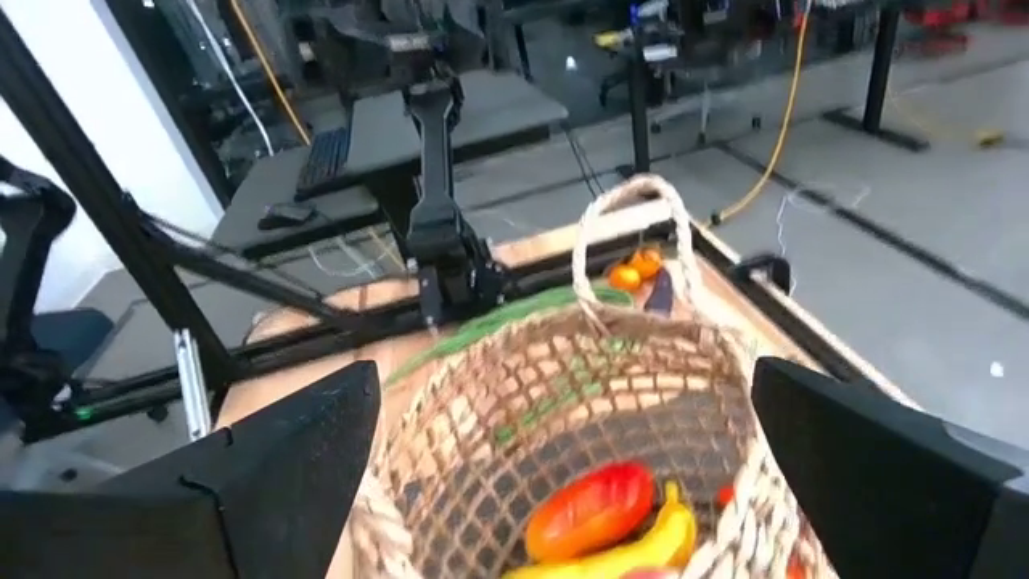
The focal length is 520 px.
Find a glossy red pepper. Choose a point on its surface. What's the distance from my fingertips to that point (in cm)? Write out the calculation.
Where the fingertips would meet: pixel (575, 378), depth ≈ 10.9 cm
Glossy red pepper: pixel (595, 512), depth ≈ 40.0 cm
Ahead = object depth − fingertip depth = 40.0 − 10.9 = 29.1 cm
Right of the fingertips ≈ 4.4 cm
Down from the fingertips ≈ 15.3 cm
Distance = √(ahead² + right² + down²) = √(29.1² + 4.4² + 15.3²) = 33.2 cm
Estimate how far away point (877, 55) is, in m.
2.733
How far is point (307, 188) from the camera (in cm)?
112.3
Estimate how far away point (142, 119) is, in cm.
302.6
